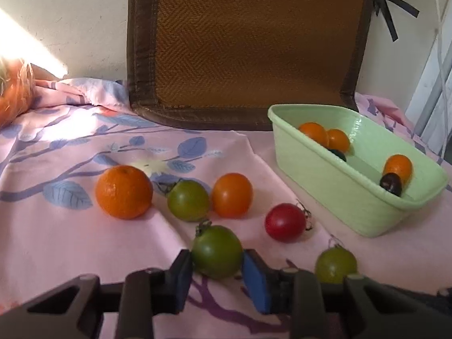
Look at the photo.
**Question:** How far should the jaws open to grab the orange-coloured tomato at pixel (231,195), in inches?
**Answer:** About 1.2 inches.

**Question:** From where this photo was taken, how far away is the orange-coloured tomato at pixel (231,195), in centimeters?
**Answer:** 19.8 centimeters from the camera.

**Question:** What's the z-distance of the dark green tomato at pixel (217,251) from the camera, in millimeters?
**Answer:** The depth is 144 millimeters.

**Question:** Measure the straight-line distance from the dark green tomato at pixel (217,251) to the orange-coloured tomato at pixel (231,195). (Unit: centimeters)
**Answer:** Close to 6.1 centimeters.

